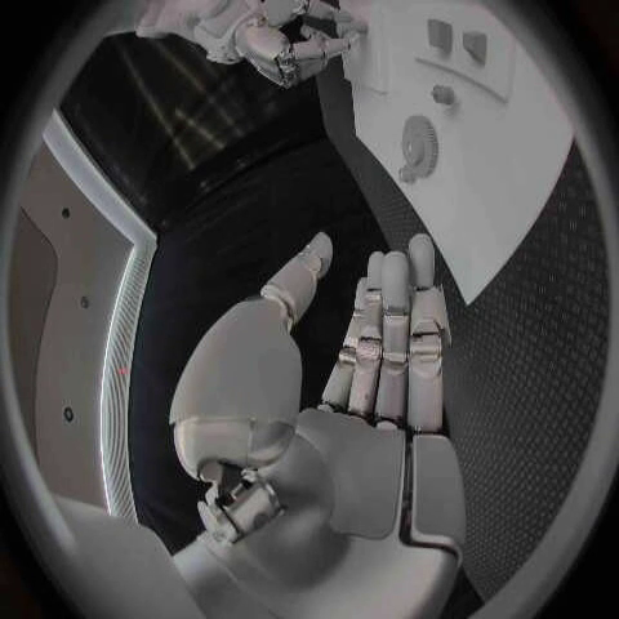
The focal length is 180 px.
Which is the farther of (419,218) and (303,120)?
(303,120)

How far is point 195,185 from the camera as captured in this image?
1.217 meters

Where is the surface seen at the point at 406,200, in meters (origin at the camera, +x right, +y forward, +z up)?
(0.161, 0.248, 0.149)

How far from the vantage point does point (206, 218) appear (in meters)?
1.272

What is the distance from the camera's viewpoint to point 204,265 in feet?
3.478

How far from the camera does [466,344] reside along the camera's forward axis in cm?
17.7

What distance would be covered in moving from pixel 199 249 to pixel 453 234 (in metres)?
1.458

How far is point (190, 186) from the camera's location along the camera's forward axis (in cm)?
120.4

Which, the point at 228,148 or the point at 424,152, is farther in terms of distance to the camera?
the point at 228,148

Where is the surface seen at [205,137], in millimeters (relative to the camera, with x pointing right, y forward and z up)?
(-790, 911, 1029)

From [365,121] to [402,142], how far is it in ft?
0.601

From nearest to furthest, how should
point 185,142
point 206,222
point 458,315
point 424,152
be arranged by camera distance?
point 424,152, point 458,315, point 185,142, point 206,222

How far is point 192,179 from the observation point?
1163 millimetres

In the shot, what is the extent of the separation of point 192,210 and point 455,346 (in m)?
2.007

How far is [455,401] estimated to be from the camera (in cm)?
21.5

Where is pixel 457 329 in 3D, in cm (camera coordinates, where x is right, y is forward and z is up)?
(20.4, 19.3, -2.2)

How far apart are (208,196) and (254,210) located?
69.2 cm

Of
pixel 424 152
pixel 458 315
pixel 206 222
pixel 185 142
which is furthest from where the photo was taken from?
pixel 206 222

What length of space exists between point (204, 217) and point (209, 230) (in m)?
0.221

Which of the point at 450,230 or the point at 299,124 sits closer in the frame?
the point at 450,230

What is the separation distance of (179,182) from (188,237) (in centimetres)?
43.0

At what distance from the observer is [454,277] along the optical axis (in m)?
0.175

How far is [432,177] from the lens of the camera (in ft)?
0.529
